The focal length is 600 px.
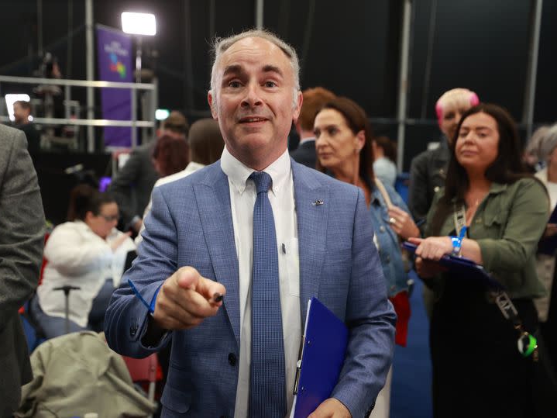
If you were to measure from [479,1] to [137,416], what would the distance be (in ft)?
35.8

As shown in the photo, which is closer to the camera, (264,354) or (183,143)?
(264,354)

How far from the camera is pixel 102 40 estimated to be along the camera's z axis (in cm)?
846

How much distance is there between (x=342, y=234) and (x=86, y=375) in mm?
1447

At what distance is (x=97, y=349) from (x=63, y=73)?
941 cm

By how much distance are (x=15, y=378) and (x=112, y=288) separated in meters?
2.21

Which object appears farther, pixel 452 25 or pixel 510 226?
pixel 452 25

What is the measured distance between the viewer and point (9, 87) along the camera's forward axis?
984 cm

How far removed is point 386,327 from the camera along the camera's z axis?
1.46 metres

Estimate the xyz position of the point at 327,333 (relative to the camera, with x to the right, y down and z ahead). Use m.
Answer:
(0.11, 0.27, 1.29)

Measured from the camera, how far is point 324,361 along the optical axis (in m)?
1.30

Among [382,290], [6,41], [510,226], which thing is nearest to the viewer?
[382,290]

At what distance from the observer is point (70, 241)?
11.9 feet

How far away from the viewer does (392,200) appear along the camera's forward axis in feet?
8.65

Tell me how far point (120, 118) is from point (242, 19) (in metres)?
4.15

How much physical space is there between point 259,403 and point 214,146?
172 centimetres

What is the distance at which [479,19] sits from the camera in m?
11.2

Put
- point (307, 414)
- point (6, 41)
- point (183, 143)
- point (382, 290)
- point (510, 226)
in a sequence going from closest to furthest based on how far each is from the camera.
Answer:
point (307, 414) < point (382, 290) < point (510, 226) < point (183, 143) < point (6, 41)

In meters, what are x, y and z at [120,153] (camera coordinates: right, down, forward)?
(-1.86, -0.65, 7.03)

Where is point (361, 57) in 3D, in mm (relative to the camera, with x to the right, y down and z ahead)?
(1651, -3026, 11948)

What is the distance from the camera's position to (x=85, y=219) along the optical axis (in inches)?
155

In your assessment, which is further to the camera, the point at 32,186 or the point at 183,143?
the point at 183,143

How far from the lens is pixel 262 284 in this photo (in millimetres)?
1324
